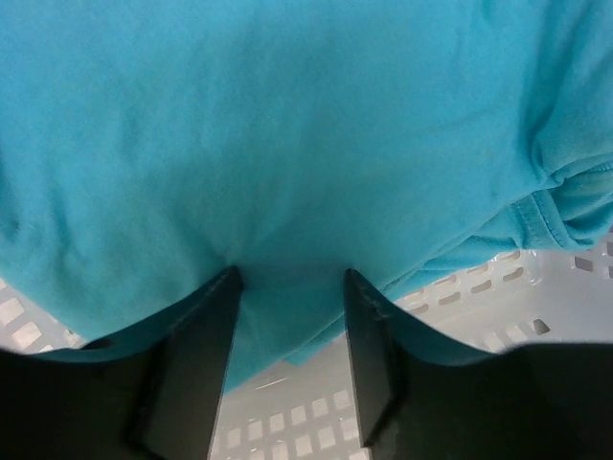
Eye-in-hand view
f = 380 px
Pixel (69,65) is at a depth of 11 centimeters.
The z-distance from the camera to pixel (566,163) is 12 centimeters.
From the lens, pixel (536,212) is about 14 centimeters away.
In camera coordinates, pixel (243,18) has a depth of 11 centimeters.
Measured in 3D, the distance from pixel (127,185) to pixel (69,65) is 4 centimeters.
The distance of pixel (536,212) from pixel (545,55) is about 6 centimeters.
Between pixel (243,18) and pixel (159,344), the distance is 10 centimeters.
